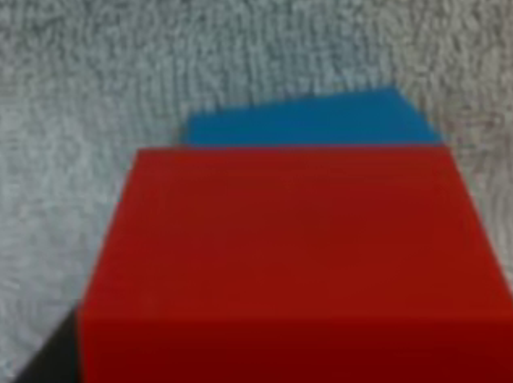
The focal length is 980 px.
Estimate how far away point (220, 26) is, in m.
0.17
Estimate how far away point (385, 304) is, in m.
0.09
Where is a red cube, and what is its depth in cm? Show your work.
Location: (300, 293)
Endpoints: (84, 299), (512, 299)
Size in pixels = 512 - 84 = 428 px
Actual size: about 3.8 cm
Distance from the camera = focal length * actual size / size in pixels = 980 * 3.8 / 428 = 8.7 cm
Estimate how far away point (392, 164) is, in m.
0.12
